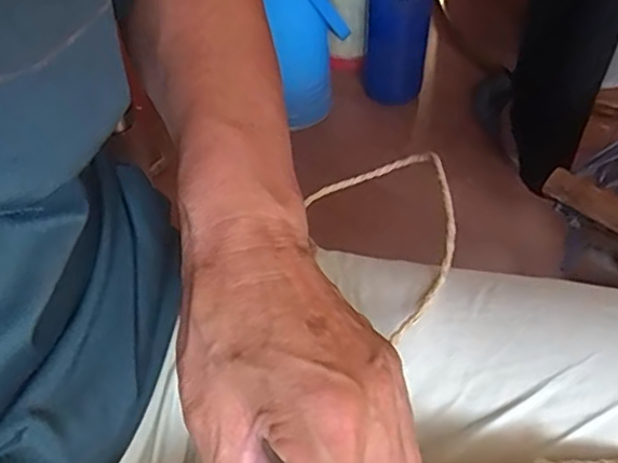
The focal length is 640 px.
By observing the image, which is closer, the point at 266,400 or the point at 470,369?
the point at 266,400

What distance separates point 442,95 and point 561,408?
991 mm

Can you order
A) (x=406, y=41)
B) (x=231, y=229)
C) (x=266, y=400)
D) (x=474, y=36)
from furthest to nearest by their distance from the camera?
(x=474, y=36), (x=406, y=41), (x=231, y=229), (x=266, y=400)

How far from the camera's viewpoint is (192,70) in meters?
0.317

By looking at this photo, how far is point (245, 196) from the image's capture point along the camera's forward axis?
0.277 metres

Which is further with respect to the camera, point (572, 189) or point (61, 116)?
point (572, 189)

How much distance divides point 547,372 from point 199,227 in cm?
17.9

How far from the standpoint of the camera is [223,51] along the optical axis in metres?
0.326

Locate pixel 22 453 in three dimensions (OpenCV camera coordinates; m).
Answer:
(-0.120, 0.093, 0.264)

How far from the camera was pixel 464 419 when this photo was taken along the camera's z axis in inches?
12.55

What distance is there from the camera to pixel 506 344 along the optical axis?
1.055 ft

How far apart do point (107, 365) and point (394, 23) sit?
85.6 centimetres

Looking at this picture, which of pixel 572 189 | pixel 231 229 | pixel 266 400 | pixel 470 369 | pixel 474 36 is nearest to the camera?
pixel 266 400

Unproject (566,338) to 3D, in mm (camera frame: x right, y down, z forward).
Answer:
(126, 52, 315)

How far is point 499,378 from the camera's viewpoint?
12.38 inches

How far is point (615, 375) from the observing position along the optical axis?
30.1 cm

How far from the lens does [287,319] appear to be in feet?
0.792

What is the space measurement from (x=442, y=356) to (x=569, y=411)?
6.3 cm

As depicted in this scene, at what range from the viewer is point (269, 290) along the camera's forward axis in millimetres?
248

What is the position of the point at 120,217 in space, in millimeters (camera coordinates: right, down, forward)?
(-109, -8, 366)

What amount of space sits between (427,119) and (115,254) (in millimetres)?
951

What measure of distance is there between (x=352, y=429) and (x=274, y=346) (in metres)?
0.040

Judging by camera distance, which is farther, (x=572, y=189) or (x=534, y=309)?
(x=572, y=189)
